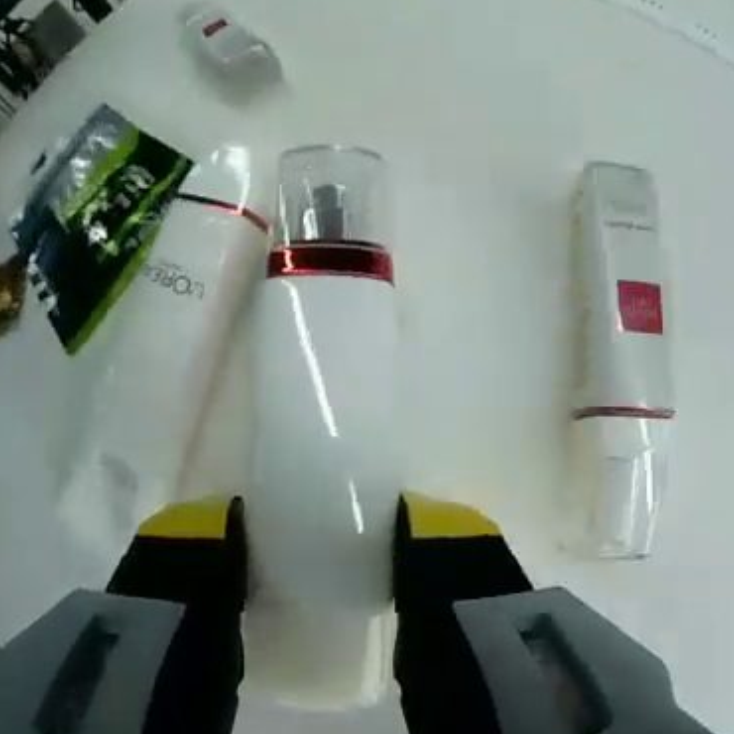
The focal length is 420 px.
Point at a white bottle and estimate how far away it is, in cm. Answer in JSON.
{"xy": [322, 498], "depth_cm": 9.3}
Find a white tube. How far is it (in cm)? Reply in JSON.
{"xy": [163, 336], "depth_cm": 14.7}
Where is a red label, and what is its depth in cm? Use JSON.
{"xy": [639, 300], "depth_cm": 9.3}
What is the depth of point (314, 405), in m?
0.10
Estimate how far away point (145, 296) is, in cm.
15.3
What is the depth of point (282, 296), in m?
0.11
